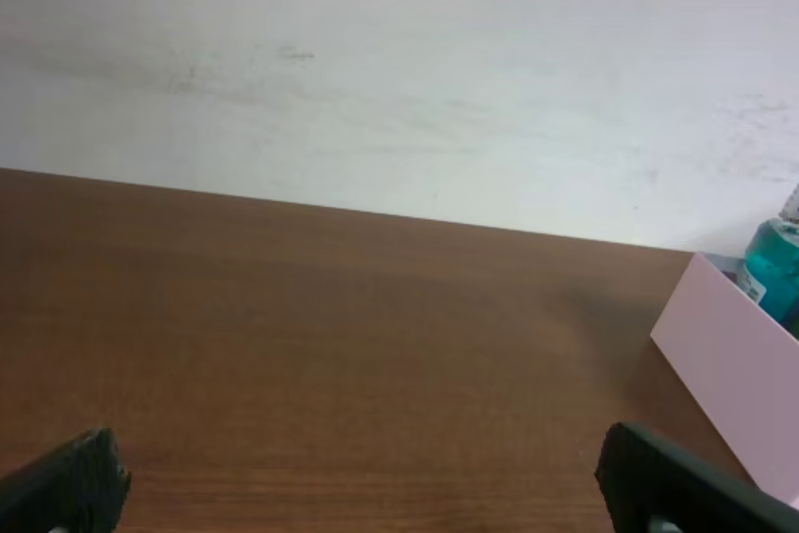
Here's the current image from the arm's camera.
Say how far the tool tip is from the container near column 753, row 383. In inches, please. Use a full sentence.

From the end effector fingertips to the container near column 753, row 383 it is 14.8 in.

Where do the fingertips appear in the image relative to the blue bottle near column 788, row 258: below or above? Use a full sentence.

In the image, the fingertips are below the blue bottle near column 788, row 258.

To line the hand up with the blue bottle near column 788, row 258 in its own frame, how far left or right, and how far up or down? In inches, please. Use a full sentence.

It's 12.2 in right and 3.1 in down in the gripper's frame.

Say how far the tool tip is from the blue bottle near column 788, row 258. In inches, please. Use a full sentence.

From the end effector fingertips to the blue bottle near column 788, row 258 it is 16.3 in.

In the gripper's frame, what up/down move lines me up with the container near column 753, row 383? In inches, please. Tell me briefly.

Shift 5.9 in down.

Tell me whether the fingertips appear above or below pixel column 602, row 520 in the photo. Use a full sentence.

In the photo, the fingertips are above pixel column 602, row 520.

